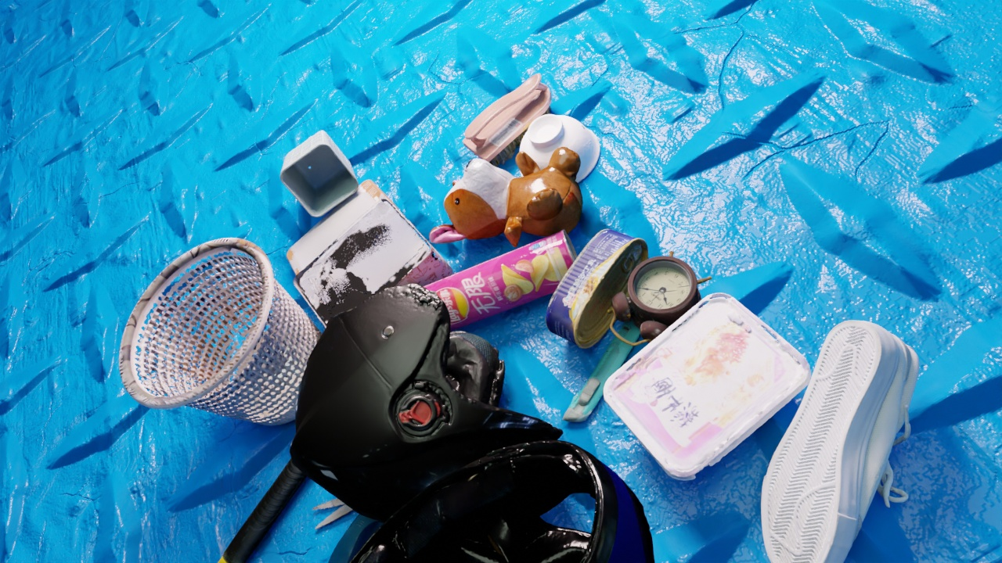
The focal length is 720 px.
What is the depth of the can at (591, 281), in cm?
83.9
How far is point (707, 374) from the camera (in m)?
0.705
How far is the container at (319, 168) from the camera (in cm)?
111.6
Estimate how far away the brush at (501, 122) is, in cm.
103.4
